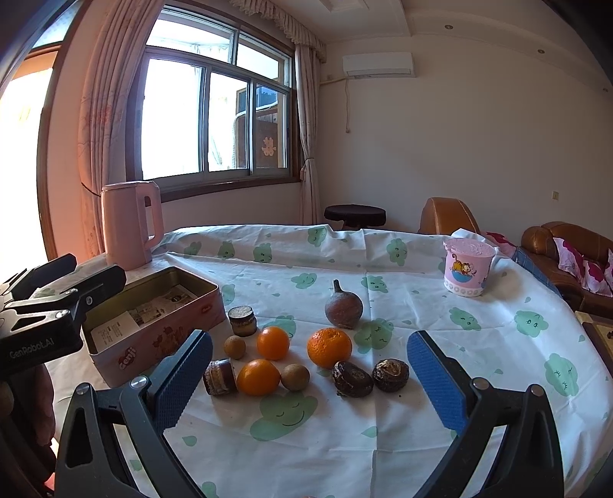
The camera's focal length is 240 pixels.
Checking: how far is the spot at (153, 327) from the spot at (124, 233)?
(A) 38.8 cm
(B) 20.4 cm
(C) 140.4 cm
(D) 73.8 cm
A
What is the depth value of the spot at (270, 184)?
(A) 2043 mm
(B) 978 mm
A
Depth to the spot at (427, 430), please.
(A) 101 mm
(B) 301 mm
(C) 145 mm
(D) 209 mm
C
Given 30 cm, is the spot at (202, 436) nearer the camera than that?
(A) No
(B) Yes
B
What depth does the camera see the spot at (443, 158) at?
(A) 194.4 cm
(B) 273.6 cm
A
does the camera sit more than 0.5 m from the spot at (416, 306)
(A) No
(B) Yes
A
